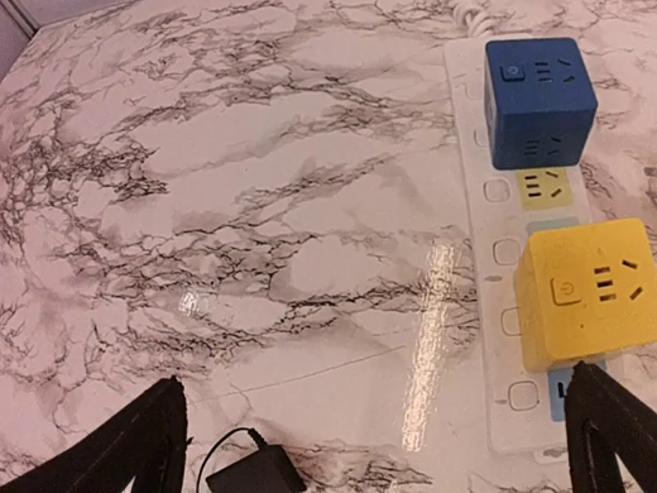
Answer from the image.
After turning the picture upside down, would the black plug adapter end up nearer the bottom edge than the white power strip? -> no
Cropping slivers off the image's upper edge, which object is lost sooner, the yellow plug or the white power strip? -> the yellow plug
Would denying that the black plug adapter is to the left of the yellow plug be a mistake? -> yes
From the camera's perspective, should a hand pushing the black plug adapter sideways away from the gripper start on its left or right side? -> right
